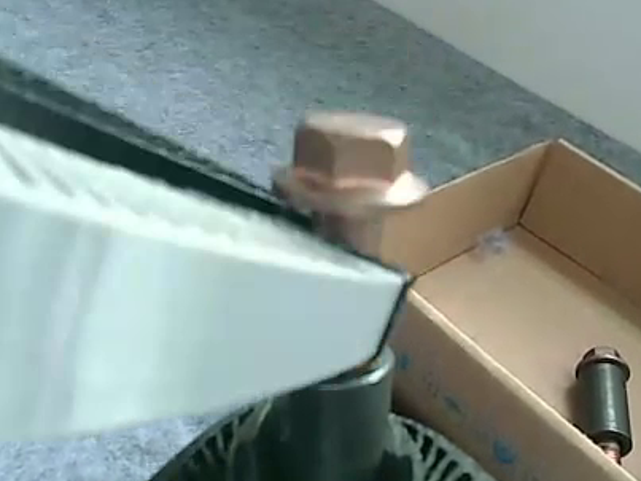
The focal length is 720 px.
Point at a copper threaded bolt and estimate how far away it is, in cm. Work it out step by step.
Pixel: (350, 175)
Endpoints: (297, 127), (399, 208)
Size in the image = sqrt((399 - 297)**2 + (208 - 127)**2) = 130 px
True size ~ 1.9 cm
Distance = focal length * true size / size in the image = 720 * 1.9 / 130 = 10.5 cm
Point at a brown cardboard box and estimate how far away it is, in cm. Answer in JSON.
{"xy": [590, 263], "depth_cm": 34.9}
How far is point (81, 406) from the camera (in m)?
0.06
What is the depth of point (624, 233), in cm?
33.1
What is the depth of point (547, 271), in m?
0.35
